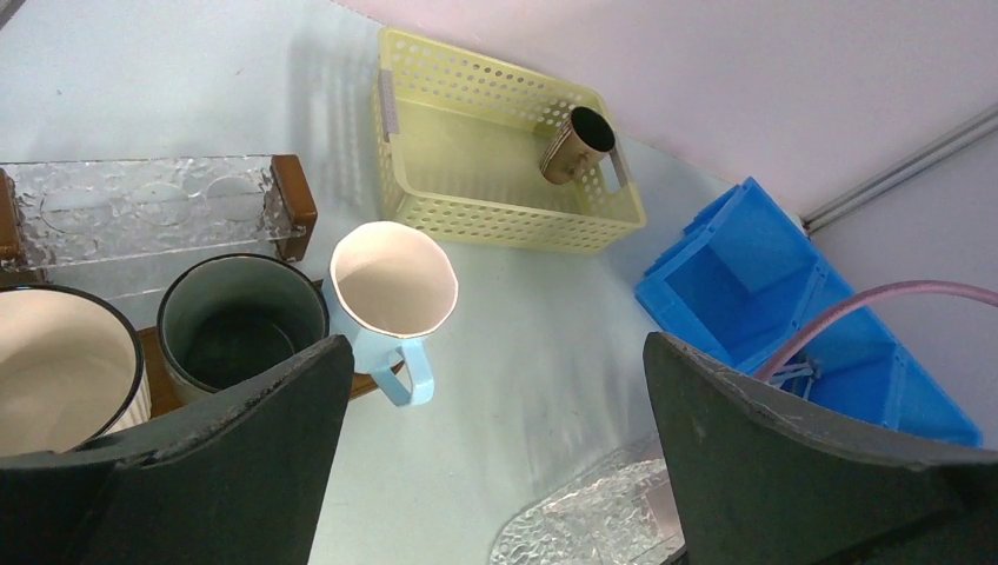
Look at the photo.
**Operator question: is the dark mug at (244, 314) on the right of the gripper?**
no

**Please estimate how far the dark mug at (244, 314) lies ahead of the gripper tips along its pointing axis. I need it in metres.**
Roughly 0.130 m ahead of the tips.

